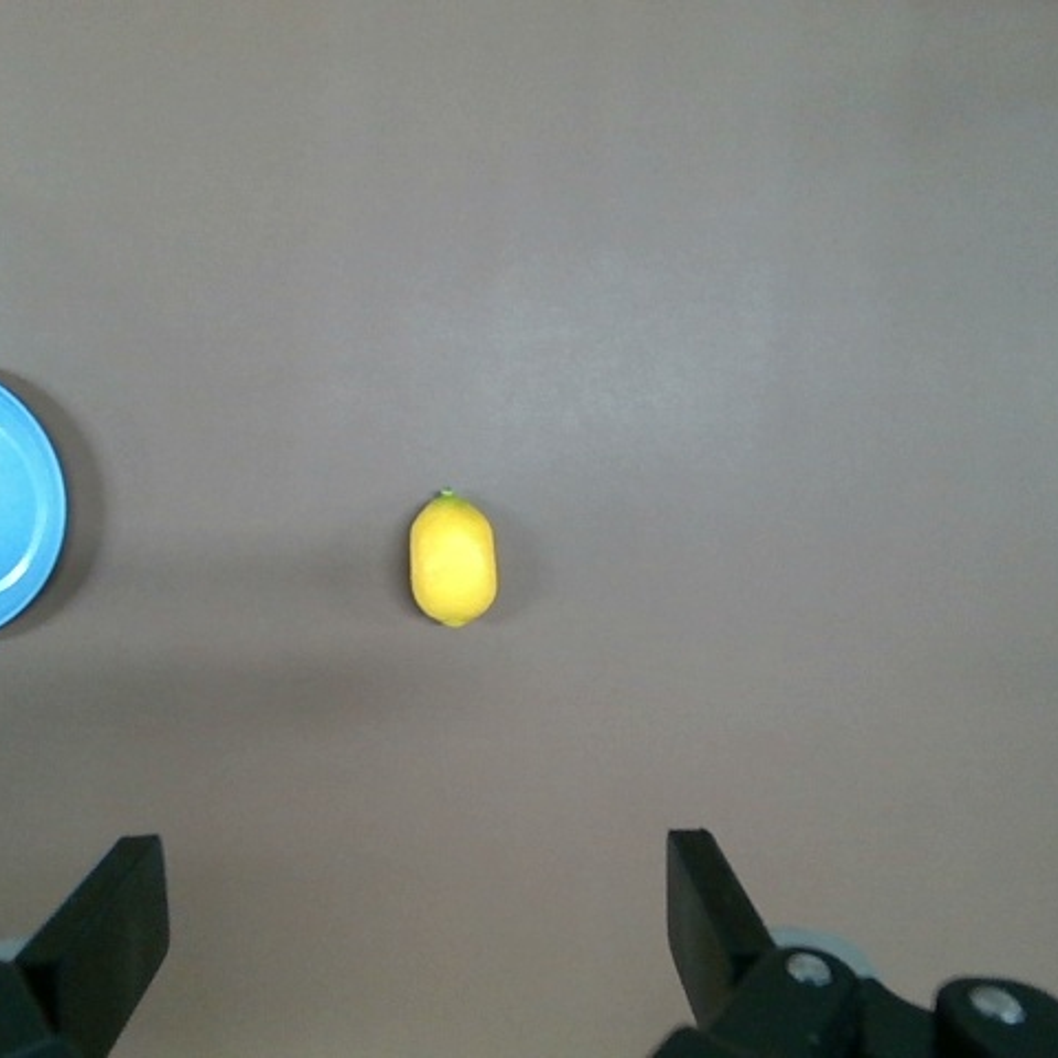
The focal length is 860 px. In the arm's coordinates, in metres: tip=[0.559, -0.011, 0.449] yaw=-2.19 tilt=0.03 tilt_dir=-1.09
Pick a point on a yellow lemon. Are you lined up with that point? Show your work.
Yellow lemon: at (452, 534)
Where the gripper would land: (443, 573)
Gap right in the picture ≈ 0.006 m
Gap up in the picture ≈ 0.024 m
Picture right, in the arm's axes = (cos(yaw), sin(yaw)) = (cos(-2.19), sin(-2.19)) = (-0.580, -0.814)
Picture up, in the arm's axes = (-sin(yaw), cos(yaw)) = (0.814, -0.580)
Move = gap right * picture right + gap up * picture up = 0.006 * (-0.580, -0.814) + 0.024 * (0.814, -0.580) = (0.016, -0.019) m
Goal = tip + move = (0.559, -0.011) + (0.016, -0.019) = (0.575, -0.030) m
Distance to move = sqrt(0.016^2 + (-0.019)^2) = 0.025 m
Lined up (within 0.02 m)? 0.025 >= 0.02, so no
